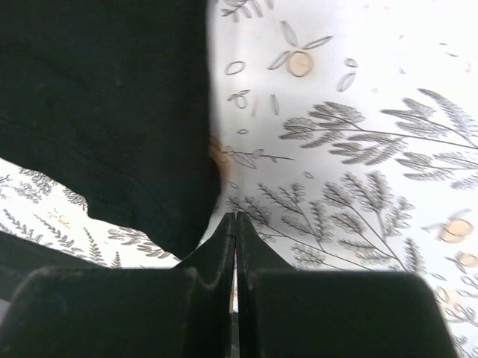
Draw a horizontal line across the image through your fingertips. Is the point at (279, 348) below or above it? below
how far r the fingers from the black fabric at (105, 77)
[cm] ~8.9 centimetres
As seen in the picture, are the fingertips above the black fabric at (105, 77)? no
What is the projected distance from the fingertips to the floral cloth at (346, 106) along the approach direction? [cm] ~1.5 centimetres
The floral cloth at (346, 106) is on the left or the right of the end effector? right
